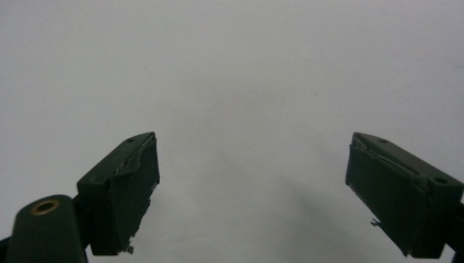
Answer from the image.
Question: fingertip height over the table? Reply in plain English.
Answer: The tips are 2.0 cm up.

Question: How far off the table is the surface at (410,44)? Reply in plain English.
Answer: It's 0.0 cm up.

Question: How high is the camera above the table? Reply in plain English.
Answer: The camera is at 11.9 cm.

